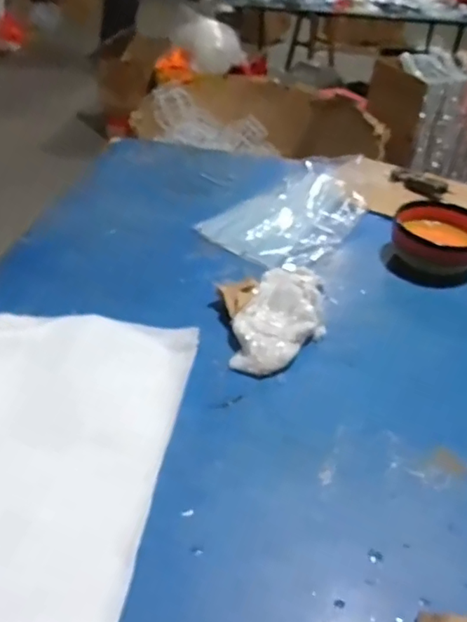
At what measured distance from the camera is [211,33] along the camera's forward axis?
2.380 m

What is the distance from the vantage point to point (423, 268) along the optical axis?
33.82 inches

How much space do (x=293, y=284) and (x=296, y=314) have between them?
5.2cm

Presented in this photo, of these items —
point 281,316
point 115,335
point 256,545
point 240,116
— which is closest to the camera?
point 256,545

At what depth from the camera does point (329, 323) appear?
29.45 inches

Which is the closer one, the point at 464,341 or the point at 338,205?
the point at 464,341

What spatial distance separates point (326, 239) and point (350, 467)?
1.485 ft

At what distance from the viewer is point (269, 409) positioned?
2.032 ft

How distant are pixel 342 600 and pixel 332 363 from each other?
0.996 ft

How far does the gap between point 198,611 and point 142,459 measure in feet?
0.463

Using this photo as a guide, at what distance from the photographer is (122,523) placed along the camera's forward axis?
0.450 m

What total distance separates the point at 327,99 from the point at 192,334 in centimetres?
151.1

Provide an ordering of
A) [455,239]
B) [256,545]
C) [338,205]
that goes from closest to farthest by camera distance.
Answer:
[256,545] < [455,239] < [338,205]

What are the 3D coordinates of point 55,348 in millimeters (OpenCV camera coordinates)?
(-197, 42, 588)

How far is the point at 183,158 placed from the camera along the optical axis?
1116mm

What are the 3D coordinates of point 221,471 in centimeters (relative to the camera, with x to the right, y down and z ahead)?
(-1.3, 16.5, 54.0)

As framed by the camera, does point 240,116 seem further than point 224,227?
Yes

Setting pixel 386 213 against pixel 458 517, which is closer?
pixel 458 517

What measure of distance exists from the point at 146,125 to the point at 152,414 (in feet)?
4.776

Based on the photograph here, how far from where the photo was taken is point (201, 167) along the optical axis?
1.089m

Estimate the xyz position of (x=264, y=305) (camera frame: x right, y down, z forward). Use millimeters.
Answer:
(42, -7, 727)

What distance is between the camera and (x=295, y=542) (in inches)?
19.42

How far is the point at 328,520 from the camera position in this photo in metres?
0.510
